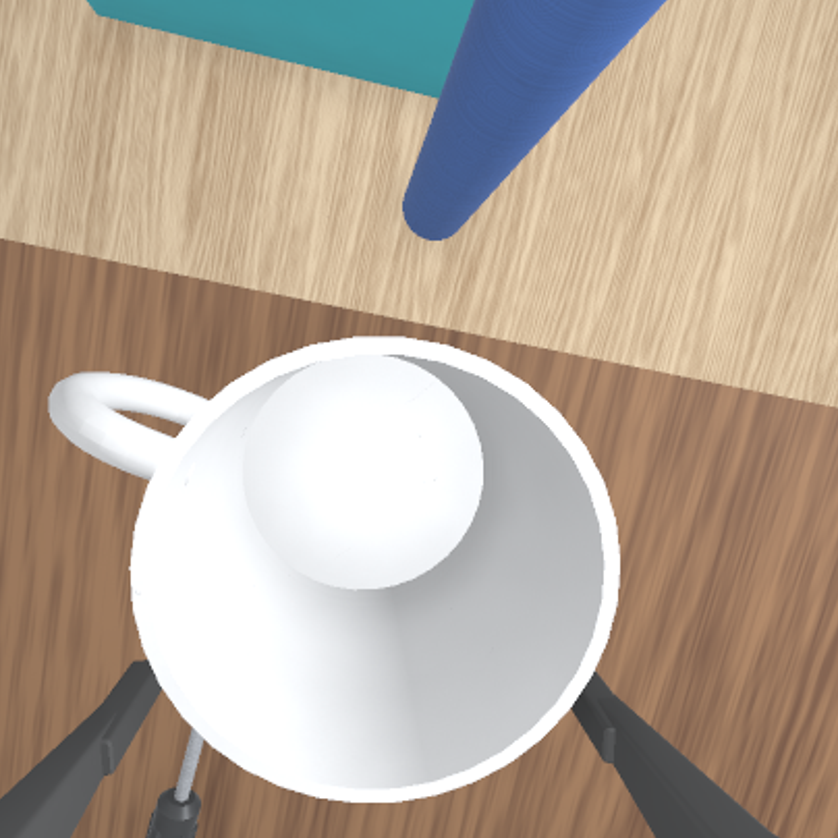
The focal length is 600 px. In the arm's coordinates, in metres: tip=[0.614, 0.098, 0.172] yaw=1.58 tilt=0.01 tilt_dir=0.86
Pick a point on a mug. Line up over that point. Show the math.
Mug: at (361, 561)
Spot straight below the gripper: (355, 561)
Gap right in the picture ≈ 0.002 m
Gap up in the picture ≈ 0.000 m
Picture right, in the arm's axes = (cos(yaw), sin(yaw)) = (cos(1.58), sin(1.58)) = (-0.009, 1.000)
Picture up, in the arm's axes = (-sin(yaw), cos(yaw)) = (-1.000, -0.009)
Move = gap right * picture right + gap up * picture up = 0.002 * (-0.009, 1.000) + 0.000 * (-1.000, -0.009) = (0.000, 0.002) m
Goal = tip + move = (0.614, 0.098) + (0.000, 0.002) = (0.614, 0.100) m
Length of the move = sqrt(0.000^2 + 0.002^2) = 0.002 m
Lined up before moving (within 0.02 m)? 0.002 < 0.02, so yes
